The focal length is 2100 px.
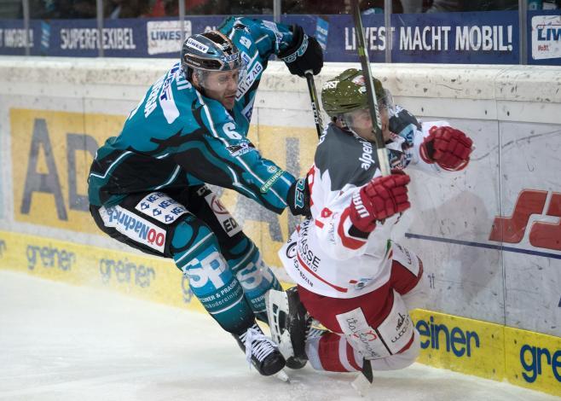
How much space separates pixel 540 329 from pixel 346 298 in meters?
0.89

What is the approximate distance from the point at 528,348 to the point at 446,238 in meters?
0.72

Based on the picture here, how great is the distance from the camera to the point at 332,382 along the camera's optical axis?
787cm

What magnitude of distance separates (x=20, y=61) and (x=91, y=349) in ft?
12.0

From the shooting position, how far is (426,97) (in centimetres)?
825

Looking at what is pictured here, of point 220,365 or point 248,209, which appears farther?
point 248,209

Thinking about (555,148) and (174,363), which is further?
(174,363)

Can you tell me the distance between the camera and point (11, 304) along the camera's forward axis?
428 inches

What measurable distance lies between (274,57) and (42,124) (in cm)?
257

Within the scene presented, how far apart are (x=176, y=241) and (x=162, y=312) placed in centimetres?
270

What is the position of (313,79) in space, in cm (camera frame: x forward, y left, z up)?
(850, -13, 49)

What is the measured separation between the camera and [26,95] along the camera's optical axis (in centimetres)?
1226

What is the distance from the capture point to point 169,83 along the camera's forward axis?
7.79m

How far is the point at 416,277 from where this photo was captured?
24.8ft

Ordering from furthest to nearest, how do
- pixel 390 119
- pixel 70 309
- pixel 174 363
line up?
pixel 70 309, pixel 174 363, pixel 390 119

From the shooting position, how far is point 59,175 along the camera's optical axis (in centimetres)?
1199

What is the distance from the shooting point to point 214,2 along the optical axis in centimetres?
1040

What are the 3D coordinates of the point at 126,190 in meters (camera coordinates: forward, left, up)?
(8.21, 0.60, 0.04)

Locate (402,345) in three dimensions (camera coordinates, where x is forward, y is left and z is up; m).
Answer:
(7.34, -0.43, -0.51)

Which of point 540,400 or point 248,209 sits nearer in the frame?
point 540,400

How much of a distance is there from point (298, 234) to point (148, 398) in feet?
2.66

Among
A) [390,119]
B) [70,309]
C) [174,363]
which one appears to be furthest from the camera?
[70,309]

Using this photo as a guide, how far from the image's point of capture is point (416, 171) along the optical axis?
27.5ft
